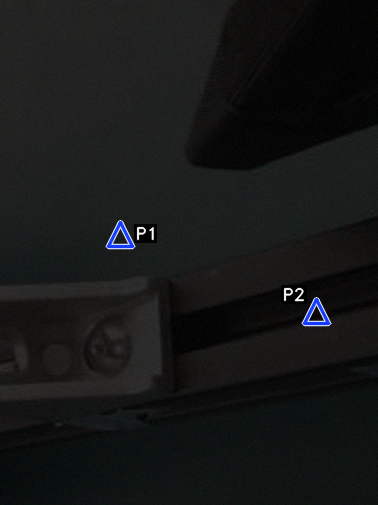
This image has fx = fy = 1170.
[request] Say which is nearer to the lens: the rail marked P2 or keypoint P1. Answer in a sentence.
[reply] Between the rail marked P2 and keypoint P1, the one that comes first in depth is the rail marked P2.
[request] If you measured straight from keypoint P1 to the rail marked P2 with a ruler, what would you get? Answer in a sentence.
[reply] Measured in 3D, the distance from keypoint P1 to the rail marked P2 is 89 mm.
